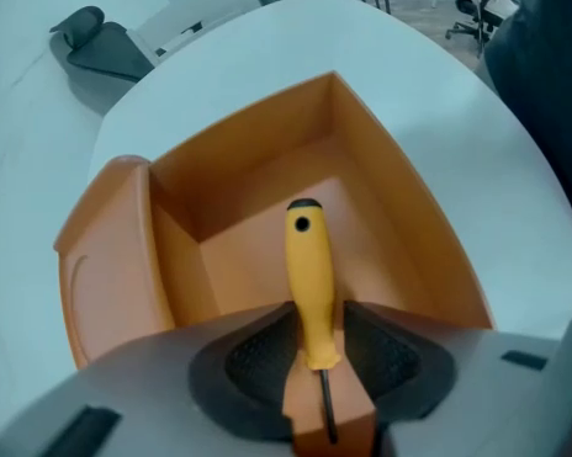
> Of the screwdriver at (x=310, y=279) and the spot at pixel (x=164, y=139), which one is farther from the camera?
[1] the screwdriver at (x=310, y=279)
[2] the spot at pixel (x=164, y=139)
[2]
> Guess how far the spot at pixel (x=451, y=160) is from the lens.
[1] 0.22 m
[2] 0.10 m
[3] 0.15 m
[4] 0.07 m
[2]
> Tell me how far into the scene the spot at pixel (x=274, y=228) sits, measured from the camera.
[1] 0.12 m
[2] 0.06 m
[1]
